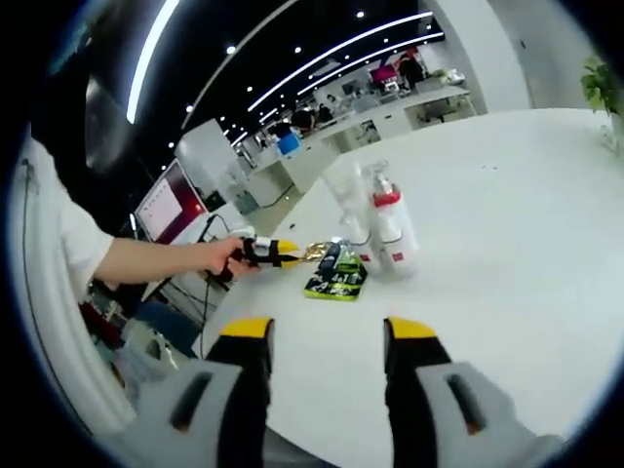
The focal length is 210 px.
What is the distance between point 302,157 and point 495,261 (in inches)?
115.45

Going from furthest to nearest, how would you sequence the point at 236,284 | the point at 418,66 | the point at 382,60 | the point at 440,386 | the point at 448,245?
the point at 382,60, the point at 418,66, the point at 236,284, the point at 448,245, the point at 440,386

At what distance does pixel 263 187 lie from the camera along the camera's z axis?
149.49 inches

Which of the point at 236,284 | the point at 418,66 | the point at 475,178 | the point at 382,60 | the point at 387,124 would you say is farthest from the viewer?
the point at 382,60

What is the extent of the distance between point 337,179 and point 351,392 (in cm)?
28.1

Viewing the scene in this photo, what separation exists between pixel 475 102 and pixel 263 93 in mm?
4928

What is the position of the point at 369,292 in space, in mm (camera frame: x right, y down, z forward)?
(69, 101, 311)

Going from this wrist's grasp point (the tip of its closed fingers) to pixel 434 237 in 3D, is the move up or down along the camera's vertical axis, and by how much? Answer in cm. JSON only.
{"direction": "up", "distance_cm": 4.0}

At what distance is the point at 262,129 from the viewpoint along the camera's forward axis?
4766 millimetres

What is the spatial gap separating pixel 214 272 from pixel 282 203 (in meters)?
3.411

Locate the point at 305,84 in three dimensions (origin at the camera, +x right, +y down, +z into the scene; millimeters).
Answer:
(-575, -4068, 4701)

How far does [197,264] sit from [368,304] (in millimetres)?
342

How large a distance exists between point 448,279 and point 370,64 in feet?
19.816

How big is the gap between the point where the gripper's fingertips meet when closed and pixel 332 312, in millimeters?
202

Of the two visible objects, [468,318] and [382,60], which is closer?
[468,318]

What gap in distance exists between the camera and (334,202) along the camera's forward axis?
65.1cm

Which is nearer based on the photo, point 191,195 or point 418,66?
point 191,195

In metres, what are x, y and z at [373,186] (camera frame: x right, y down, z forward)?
(0.063, -0.055, 0.262)

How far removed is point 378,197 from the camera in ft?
0.860

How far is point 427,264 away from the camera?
291mm

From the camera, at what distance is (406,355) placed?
0.065 meters

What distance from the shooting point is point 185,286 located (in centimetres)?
145.5

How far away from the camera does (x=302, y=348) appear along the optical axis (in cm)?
28.0

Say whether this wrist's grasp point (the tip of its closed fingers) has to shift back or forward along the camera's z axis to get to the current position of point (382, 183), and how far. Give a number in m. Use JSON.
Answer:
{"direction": "forward", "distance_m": 0.126}

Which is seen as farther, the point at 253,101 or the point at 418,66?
the point at 253,101

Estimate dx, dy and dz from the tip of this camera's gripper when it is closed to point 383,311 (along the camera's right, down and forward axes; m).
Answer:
(0.071, 0.063, 0.140)

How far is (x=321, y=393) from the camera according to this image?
0.667 ft
